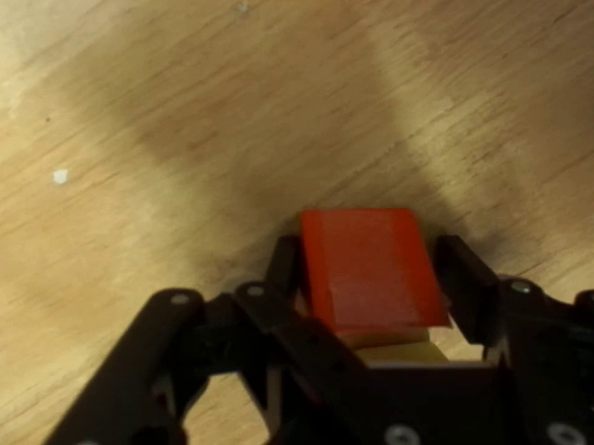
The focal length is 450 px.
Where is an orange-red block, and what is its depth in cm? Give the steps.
Location: (374, 297)
Endpoints: (308, 281), (432, 269)
Span in the image = sqrt((432 - 308)^2 + (281 - 269)^2) = 125 px
Physical span: about 3.9 cm
Depth = focal length * physical span / span in the image = 450 * 3.9 / 125 = 14.0 cm
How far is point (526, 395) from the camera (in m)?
0.076
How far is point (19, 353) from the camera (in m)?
0.168
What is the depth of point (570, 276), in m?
0.177
